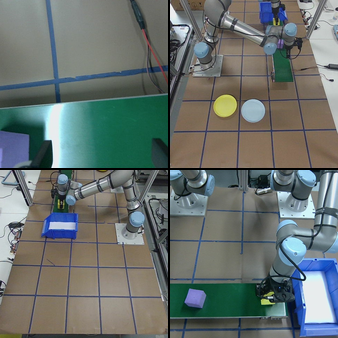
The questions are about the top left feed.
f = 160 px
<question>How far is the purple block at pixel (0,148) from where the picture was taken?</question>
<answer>Looks like 22.6 cm.</answer>
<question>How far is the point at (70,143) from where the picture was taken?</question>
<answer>Looks like 24.9 cm.</answer>
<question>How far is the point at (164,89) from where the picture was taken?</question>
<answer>Looks like 27.7 cm.</answer>
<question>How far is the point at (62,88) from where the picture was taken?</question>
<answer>Looks like 33.1 cm.</answer>
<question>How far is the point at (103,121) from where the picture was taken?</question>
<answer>Looks like 23.5 cm.</answer>
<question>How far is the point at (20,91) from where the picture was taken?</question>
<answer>Looks like 35.8 cm.</answer>
